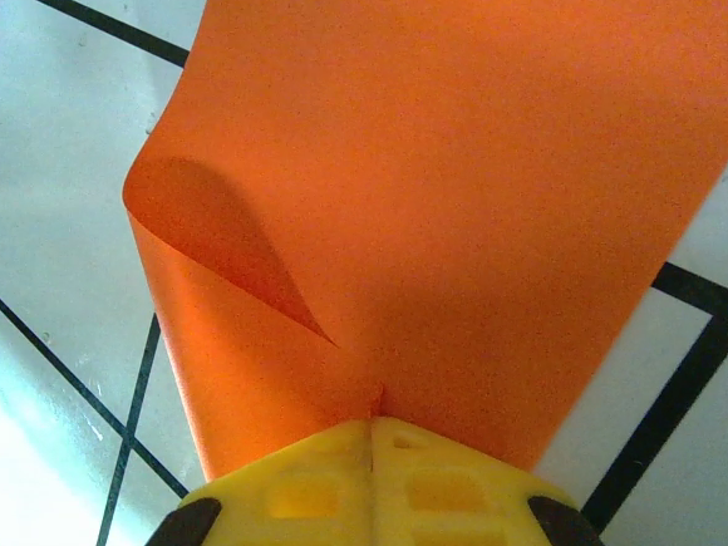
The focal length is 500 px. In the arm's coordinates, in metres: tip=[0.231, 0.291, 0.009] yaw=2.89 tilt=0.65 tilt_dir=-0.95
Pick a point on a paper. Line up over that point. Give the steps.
Paper: at (461, 182)
Where the gripper would land: (375, 441)
Gap right in the picture ≈ 0.019 m
Gap up in the picture ≈ 0.048 m
Picture right, in the arm's axes = (cos(yaw), sin(yaw)) = (cos(2.89), sin(2.89)) = (-0.969, 0.249)
Picture up, in the arm's axes = (-sin(yaw), cos(yaw)) = (-0.249, -0.969)
Move = gap right · picture right + gap up · picture up = 0.019 · (-0.969, 0.249) + 0.048 · (-0.249, -0.969) = (-0.030, -0.042) m
Target = tip + move = (0.231, 0.291) + (-0.030, -0.042) = (0.201, 0.249) m
Length of the move = √((-0.030)² + (-0.042)²) = 0.052 m
Lined up before moving (within 0.02 m)? 0.052 ≥ 0.02, so no
